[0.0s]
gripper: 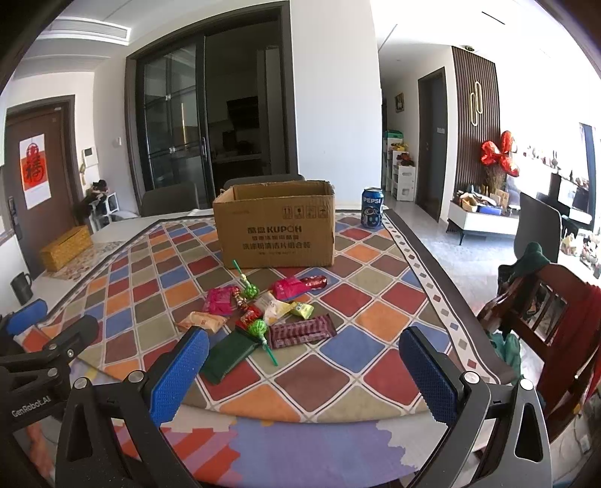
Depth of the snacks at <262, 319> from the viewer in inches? 13.0
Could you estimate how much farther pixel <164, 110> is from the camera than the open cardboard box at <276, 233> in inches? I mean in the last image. 39.4
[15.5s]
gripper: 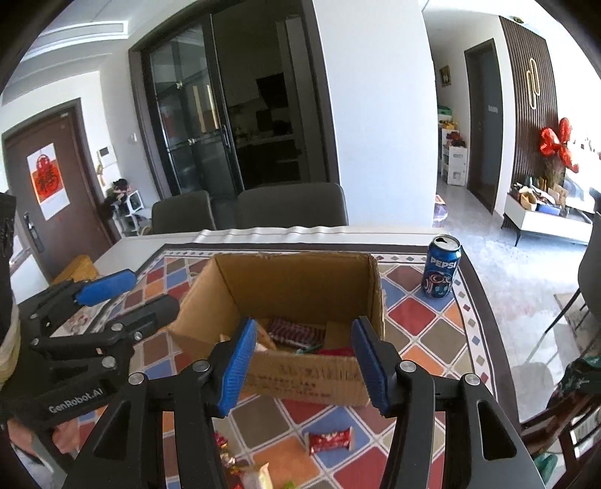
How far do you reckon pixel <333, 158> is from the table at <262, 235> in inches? 32.0
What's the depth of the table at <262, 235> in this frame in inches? 27.1
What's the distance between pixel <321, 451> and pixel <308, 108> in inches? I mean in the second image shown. 62.3
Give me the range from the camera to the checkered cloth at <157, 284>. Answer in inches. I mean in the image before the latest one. 17.2
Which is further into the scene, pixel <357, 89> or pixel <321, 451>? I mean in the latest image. pixel <357, 89>
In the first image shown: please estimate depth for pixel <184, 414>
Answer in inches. 7.8
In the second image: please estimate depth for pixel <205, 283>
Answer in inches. 12.1
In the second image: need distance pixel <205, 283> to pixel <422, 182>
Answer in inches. 51.9
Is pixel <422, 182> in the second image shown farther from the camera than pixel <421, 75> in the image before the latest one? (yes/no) No
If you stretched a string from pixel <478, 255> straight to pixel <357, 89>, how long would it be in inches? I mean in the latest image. 61.1
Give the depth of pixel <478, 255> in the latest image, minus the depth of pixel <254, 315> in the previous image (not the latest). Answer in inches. 46.4
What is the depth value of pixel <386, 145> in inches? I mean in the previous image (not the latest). 141.4
